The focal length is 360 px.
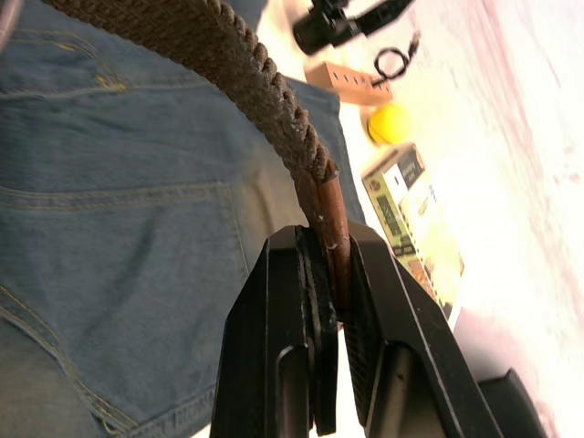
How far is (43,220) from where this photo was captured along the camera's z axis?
0.200 m

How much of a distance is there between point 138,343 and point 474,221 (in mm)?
589

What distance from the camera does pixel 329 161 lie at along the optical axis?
68 millimetres

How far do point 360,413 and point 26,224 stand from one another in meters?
0.204

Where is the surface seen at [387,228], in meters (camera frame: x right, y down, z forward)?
(0.138, 0.019, 0.532)

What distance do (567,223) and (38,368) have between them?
2.264 ft

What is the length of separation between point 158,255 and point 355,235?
20.4 cm

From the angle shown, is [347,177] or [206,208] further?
[347,177]

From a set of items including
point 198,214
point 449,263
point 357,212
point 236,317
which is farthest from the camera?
point 449,263

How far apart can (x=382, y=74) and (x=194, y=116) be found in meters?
0.355

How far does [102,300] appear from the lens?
0.699 feet

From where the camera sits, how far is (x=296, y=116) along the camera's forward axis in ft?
0.220

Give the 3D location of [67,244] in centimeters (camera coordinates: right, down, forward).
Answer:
(-13.3, 1.7, 20.6)

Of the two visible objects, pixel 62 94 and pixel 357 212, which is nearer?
pixel 62 94

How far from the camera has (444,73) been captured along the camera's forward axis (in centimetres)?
56.5

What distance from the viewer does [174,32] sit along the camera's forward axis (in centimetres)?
8.9

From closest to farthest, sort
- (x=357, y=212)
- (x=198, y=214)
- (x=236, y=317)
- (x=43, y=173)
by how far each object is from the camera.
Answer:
(x=236, y=317) → (x=43, y=173) → (x=198, y=214) → (x=357, y=212)

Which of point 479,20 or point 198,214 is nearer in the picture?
point 198,214

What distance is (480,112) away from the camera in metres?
0.566

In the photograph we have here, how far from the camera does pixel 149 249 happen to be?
0.243 m

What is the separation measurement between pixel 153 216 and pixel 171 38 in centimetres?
18.1

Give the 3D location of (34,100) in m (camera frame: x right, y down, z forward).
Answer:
(-0.153, -0.068, 0.207)

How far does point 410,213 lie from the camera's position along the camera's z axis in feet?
1.766
